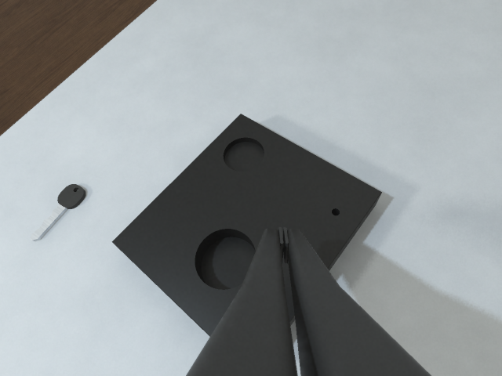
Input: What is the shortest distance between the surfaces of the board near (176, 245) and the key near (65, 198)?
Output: About 6 centimeters.
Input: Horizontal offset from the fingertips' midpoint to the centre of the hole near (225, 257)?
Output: About 4 centimeters.
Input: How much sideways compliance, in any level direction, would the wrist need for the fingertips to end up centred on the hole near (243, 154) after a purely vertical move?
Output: About 8 centimeters.
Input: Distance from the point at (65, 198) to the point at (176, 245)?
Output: About 11 centimeters.
